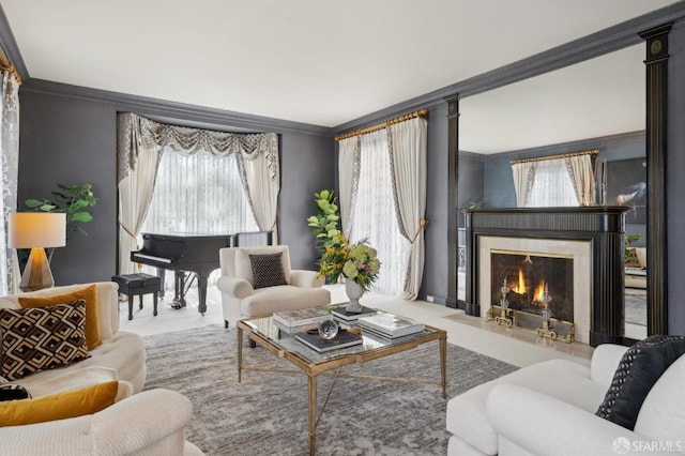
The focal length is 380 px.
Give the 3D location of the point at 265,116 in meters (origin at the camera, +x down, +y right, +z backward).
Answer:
(-1.93, -1.32, -6.63)

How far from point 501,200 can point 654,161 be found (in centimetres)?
155

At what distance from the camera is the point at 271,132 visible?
6.96m

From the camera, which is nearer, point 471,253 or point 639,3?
point 639,3

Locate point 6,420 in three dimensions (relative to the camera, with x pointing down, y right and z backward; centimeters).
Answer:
(46, -80, -92)

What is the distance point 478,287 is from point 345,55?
3233mm

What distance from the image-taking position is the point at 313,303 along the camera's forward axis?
13.2ft

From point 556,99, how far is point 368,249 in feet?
9.35

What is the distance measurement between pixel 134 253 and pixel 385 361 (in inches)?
156

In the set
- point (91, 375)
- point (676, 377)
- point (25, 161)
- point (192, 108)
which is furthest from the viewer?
point (192, 108)

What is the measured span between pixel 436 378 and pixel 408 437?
33.7 inches

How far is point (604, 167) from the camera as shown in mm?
3789

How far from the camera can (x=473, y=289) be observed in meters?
4.96

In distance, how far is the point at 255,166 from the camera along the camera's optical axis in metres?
6.98

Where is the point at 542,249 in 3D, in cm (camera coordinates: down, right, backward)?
(24, 220, -424)

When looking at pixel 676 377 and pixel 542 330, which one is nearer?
pixel 676 377

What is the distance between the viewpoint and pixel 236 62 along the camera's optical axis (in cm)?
431

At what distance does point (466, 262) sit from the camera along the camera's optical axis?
5.09 meters

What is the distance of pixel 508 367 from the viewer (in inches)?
126

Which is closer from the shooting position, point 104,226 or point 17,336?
point 17,336

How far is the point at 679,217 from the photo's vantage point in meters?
3.25

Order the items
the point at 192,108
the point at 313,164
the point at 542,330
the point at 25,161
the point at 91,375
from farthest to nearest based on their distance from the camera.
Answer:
1. the point at 313,164
2. the point at 192,108
3. the point at 25,161
4. the point at 542,330
5. the point at 91,375

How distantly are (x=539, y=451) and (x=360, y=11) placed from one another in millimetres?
3270
